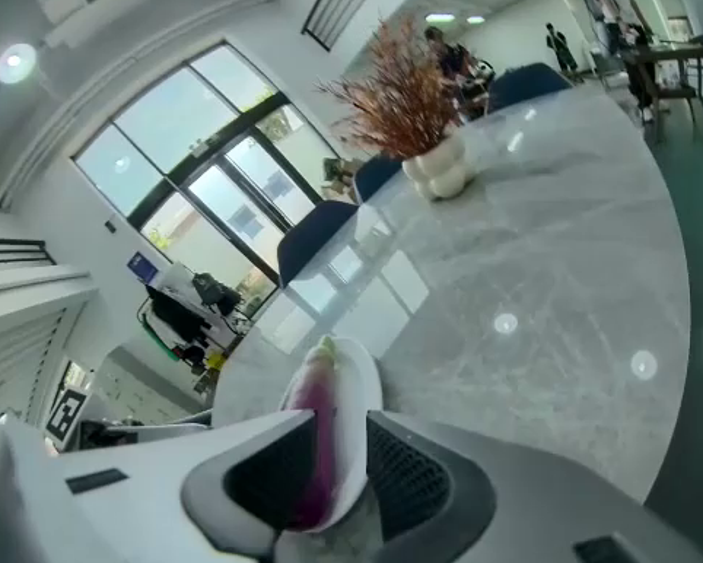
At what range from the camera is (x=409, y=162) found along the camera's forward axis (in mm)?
354

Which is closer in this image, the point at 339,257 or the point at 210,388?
the point at 339,257

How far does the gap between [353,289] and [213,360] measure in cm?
362.0

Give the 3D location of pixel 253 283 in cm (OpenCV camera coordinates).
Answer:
(-171.9, 1.4, 366.2)

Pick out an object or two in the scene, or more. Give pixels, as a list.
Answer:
- eggplant (324, 423)

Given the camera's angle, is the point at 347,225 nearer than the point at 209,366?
Yes

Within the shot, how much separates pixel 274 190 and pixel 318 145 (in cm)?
132.0

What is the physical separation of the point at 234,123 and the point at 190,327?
355.1 cm

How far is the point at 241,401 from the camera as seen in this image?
1.029 ft

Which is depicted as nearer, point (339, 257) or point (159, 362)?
point (339, 257)

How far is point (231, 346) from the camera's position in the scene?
285.9 cm

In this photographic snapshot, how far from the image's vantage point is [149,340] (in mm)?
2646

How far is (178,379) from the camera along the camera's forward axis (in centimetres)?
285.4

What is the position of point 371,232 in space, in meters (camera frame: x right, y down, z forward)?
(0.044, -0.109, 0.488)

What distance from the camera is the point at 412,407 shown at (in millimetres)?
146

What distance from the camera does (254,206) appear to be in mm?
3621

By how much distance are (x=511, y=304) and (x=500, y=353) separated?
0.147ft

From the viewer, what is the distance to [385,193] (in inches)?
26.45
